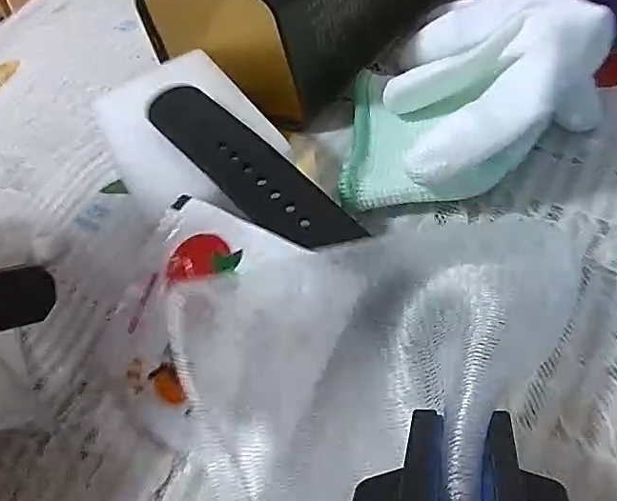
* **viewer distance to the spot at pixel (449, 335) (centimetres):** 14.5
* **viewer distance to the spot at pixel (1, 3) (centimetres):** 99.3
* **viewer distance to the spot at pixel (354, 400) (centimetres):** 14.3
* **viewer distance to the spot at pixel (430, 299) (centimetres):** 15.2
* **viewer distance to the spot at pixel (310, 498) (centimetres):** 13.2
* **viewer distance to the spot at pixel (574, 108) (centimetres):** 18.2
